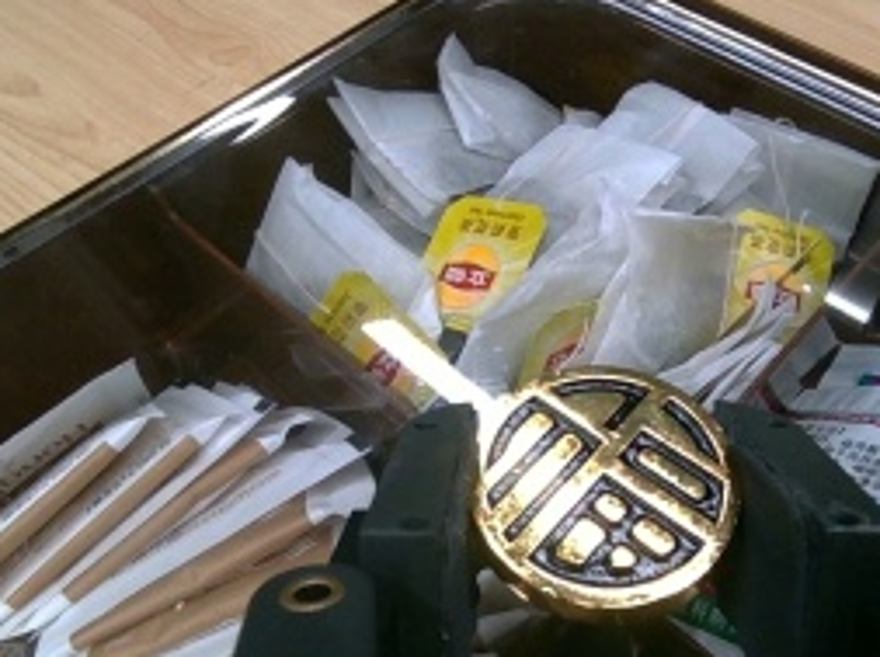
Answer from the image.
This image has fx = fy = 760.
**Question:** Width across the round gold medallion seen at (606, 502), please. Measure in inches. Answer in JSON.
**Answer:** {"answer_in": 1.2}

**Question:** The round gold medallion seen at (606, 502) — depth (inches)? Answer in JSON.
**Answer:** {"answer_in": 3.5}

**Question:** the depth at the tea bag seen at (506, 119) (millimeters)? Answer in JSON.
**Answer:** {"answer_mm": 193}

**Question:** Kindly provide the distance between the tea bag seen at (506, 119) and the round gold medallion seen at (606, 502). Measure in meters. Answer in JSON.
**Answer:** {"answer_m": 0.136}

